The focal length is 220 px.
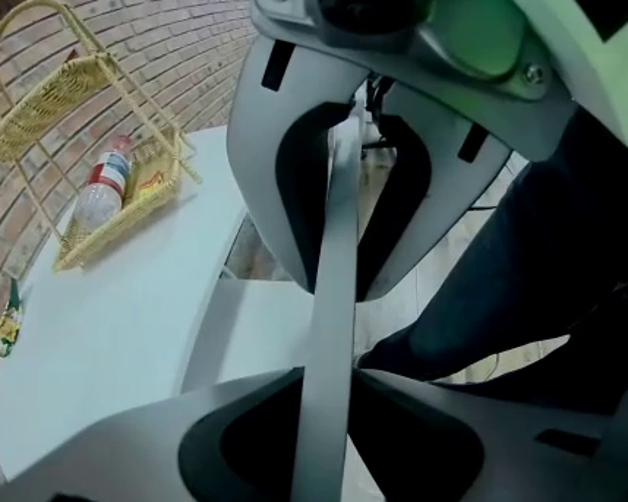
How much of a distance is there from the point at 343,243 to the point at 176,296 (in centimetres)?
20.1

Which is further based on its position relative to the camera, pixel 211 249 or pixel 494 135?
pixel 211 249

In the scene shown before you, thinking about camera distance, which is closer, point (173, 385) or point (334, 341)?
point (334, 341)

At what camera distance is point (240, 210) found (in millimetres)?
264

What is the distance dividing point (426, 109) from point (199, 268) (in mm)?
236

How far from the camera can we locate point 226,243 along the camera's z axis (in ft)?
0.781

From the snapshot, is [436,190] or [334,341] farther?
[436,190]

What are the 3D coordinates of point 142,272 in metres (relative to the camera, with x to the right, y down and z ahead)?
(-0.209, 0.025, 0.232)

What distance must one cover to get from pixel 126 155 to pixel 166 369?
349mm

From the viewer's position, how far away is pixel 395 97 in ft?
0.246

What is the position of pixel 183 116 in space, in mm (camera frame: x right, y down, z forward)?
(-542, -563, 778)

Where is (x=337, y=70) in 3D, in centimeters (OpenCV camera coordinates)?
(0.9, -7.2, 7.5)

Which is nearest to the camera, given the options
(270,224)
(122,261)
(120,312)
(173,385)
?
(270,224)

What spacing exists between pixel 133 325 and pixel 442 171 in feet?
0.974

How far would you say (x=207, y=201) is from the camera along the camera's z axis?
0.282 meters

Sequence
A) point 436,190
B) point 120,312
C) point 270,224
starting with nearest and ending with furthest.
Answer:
point 436,190
point 270,224
point 120,312

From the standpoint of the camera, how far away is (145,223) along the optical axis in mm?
280

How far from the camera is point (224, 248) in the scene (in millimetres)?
235

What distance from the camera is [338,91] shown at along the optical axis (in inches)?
3.11

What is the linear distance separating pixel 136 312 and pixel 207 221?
13.4cm

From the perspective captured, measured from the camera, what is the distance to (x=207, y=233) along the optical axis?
0.249 metres

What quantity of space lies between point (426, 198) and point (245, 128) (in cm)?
8.9

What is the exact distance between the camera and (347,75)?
2.94 inches
